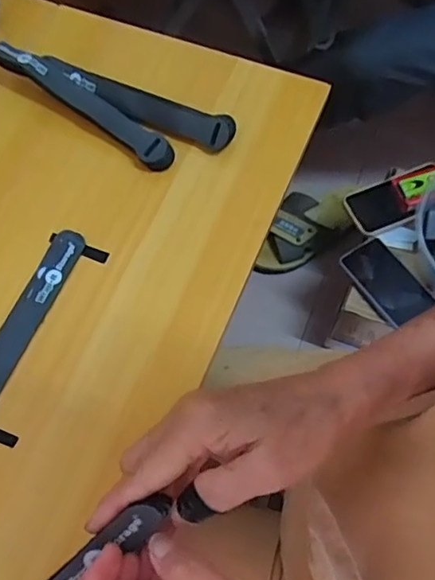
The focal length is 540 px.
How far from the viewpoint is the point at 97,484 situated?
0.386m

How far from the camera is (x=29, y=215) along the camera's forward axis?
52.5cm

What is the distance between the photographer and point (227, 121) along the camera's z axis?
477 millimetres

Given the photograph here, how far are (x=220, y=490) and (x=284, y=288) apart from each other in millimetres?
768

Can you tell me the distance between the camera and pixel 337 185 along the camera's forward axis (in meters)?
1.078

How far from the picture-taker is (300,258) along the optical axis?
99.1cm

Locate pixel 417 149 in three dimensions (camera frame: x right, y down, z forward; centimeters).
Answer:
(39.9, -28.0, 110.6)

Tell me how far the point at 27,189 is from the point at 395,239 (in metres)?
0.542

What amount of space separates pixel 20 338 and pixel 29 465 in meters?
0.098

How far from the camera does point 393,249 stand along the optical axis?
0.819 meters

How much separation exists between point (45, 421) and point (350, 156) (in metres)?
0.903

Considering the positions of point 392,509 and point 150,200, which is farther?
point 150,200

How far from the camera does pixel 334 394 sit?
0.266 metres

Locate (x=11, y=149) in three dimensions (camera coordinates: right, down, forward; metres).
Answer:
(-0.208, -0.141, 0.544)

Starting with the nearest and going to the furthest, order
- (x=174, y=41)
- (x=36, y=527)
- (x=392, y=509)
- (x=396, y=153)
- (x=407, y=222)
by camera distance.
(x=392, y=509)
(x=36, y=527)
(x=174, y=41)
(x=407, y=222)
(x=396, y=153)

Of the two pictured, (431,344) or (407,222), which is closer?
(431,344)

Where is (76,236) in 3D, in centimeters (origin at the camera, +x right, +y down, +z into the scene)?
(-11.8, -4.4, 44.6)

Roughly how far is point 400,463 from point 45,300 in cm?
28.8

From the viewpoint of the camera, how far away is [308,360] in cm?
49.9

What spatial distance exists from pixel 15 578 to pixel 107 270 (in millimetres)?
235

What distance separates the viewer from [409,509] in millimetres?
262

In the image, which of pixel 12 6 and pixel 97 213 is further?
pixel 12 6

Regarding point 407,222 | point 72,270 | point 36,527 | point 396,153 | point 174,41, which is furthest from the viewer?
point 396,153
